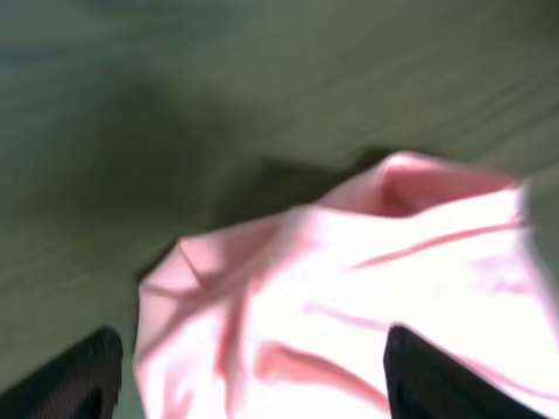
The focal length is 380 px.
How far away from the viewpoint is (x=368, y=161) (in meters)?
0.242

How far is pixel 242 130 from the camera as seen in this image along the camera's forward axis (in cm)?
22.9

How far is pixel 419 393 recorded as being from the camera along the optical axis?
0.256ft

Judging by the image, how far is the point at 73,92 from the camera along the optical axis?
0.213 meters

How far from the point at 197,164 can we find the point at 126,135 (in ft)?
0.148

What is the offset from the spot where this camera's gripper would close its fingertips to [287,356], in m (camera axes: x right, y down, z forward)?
(0.013, 0.043, 0.105)

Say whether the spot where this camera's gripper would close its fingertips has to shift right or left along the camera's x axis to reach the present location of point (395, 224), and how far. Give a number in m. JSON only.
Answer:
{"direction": "right", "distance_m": 0.071}

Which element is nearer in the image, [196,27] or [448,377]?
[448,377]

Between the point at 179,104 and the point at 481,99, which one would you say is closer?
the point at 179,104

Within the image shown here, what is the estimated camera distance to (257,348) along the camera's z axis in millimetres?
194

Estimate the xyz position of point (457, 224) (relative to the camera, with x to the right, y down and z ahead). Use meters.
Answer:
(0.099, 0.008, 0.221)

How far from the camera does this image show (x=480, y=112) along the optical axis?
26.4 cm

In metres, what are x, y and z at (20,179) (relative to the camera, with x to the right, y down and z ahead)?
(-0.145, -0.017, 0.199)

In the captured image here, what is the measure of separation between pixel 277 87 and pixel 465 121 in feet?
0.416

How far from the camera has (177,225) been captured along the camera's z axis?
21.2 centimetres

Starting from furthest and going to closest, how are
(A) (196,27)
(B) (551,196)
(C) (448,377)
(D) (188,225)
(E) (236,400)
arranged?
(B) (551,196), (A) (196,27), (D) (188,225), (E) (236,400), (C) (448,377)

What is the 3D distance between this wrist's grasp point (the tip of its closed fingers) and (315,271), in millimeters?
110

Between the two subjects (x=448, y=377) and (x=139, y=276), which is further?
(x=139, y=276)

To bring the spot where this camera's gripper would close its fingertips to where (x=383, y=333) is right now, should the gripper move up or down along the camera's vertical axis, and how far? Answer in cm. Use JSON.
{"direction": "down", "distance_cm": 3.4}

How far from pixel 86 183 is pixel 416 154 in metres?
0.202

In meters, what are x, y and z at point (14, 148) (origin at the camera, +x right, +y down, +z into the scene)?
(-0.151, -0.035, 0.201)

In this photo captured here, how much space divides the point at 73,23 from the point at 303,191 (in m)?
0.174

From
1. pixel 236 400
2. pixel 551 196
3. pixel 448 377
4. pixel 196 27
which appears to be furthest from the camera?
pixel 551 196

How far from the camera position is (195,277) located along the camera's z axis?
206mm

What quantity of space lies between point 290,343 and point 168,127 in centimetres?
14.1

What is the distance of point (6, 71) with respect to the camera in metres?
0.208

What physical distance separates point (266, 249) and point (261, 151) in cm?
6.0
